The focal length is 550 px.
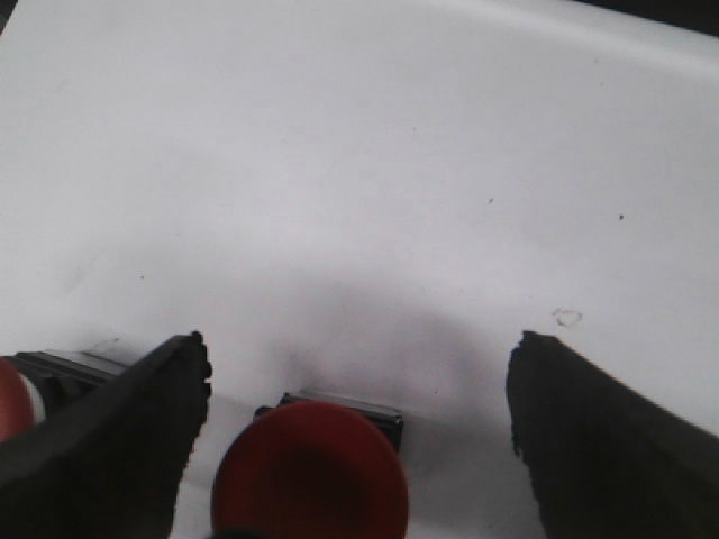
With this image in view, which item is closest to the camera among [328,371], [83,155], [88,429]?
[88,429]

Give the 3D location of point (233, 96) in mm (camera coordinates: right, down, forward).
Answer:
(-48, -56, 208)

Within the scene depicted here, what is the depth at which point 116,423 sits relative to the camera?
0.08 metres

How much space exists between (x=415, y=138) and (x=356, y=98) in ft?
0.09

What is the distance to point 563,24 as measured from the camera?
209mm

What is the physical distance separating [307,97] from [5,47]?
0.12 m

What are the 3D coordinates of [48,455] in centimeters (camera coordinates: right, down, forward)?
(-3.8, 2.6, 6.8)

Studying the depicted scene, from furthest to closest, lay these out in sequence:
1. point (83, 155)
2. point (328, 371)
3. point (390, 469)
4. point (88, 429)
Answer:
point (83, 155)
point (328, 371)
point (390, 469)
point (88, 429)

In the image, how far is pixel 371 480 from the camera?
0.11 metres

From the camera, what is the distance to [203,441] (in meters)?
0.18

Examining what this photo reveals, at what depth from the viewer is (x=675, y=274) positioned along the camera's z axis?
0.19m

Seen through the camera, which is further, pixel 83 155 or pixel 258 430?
pixel 83 155

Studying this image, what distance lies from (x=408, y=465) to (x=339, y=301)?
57 millimetres

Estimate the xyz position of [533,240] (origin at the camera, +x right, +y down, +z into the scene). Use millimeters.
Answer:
(60, -1, 191)

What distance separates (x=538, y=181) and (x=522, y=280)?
3.6cm

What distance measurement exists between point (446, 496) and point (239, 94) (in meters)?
0.16

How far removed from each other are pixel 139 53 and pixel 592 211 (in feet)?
0.58

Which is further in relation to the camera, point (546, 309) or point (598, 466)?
point (546, 309)

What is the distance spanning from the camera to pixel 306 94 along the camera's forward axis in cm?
20.6

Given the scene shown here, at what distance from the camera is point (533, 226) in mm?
192

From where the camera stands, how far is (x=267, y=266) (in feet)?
0.63

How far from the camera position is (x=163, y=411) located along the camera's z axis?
96 mm
